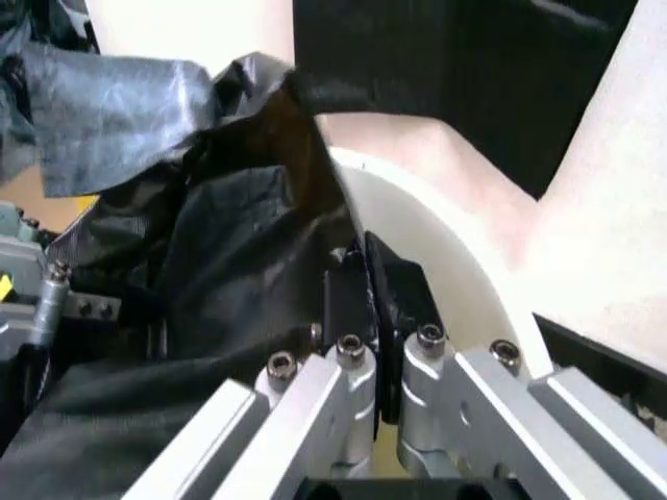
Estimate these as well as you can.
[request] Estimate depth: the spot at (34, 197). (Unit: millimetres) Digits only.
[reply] 532
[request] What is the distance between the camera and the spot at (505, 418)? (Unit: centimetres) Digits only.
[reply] 6.4
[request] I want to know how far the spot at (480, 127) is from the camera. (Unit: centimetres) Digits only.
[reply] 34.5
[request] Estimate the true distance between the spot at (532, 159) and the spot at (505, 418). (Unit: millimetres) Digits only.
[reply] 303
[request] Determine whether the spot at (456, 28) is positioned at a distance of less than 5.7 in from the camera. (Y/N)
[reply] N
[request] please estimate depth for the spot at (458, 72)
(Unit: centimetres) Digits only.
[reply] 34.3
